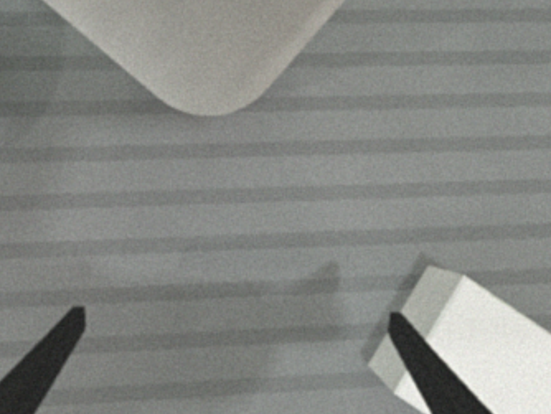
Query: Is the camera more than 3 inches away from the block @ (533,388)?
Result: Yes.
Query: Need depth of the spot at (273,248) from the camera. Round it.
Result: 6 inches.
Query: Please report the distance between the lens and the spot at (99,220). Round it.
Result: 5 inches.
Query: Determine the distance from the spot at (378,96) to the block @ (533,388). Round it.
Result: 4 inches.
Query: Is the spot at (296,152) at less than 12 inches from the camera?
Result: Yes.
Query: depth of the spot at (37,88)
Round it.
Result: 5 inches.
Query: How far back from the lens is the spot at (238,131)? Round it.
Result: 6 inches.
Query: How far away from the viewer does the spot at (433,88) sit? Round it.
Result: 6 inches.
